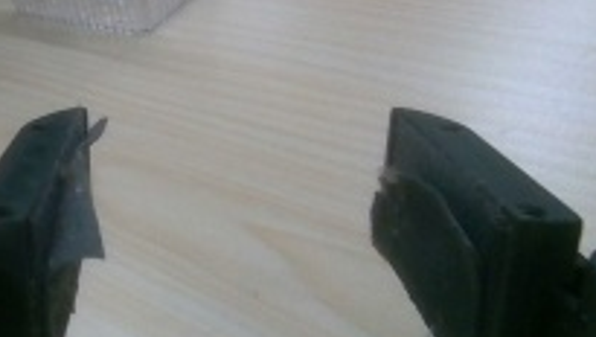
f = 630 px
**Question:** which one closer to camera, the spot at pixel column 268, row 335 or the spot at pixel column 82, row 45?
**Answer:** spot at pixel column 268, row 335

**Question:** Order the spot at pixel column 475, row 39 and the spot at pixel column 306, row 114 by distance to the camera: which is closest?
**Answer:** spot at pixel column 306, row 114

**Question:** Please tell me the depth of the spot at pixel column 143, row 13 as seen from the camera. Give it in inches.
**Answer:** 12.3

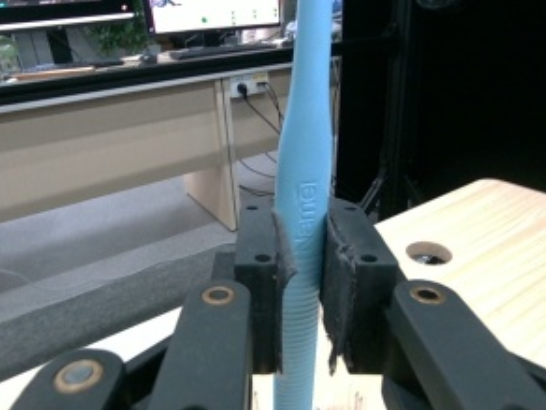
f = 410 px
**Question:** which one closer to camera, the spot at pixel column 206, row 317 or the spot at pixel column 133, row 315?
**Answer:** spot at pixel column 206, row 317

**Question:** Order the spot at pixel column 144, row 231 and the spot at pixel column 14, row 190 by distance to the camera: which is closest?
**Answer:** spot at pixel column 14, row 190

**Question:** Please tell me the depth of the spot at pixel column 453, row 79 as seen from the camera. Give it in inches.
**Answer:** 48.1

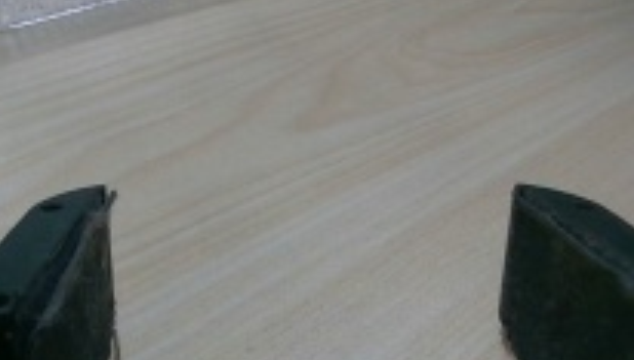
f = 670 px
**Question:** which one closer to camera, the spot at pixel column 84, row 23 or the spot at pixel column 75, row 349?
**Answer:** spot at pixel column 75, row 349

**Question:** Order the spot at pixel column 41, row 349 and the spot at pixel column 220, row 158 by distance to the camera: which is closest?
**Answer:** spot at pixel column 41, row 349

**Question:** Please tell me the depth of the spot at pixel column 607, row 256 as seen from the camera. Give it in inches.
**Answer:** 3.2

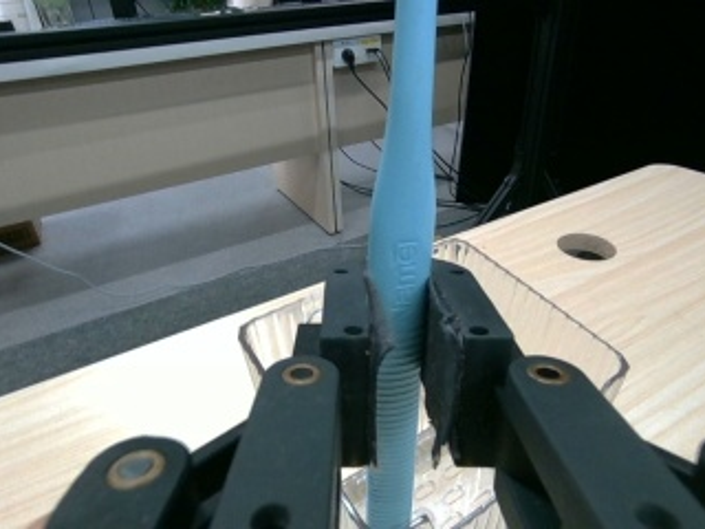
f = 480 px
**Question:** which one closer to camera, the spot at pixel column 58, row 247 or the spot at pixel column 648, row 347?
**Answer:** spot at pixel column 648, row 347

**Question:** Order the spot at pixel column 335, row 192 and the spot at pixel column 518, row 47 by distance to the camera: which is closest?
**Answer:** spot at pixel column 518, row 47

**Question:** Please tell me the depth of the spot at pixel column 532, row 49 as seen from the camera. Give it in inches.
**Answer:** 50.0

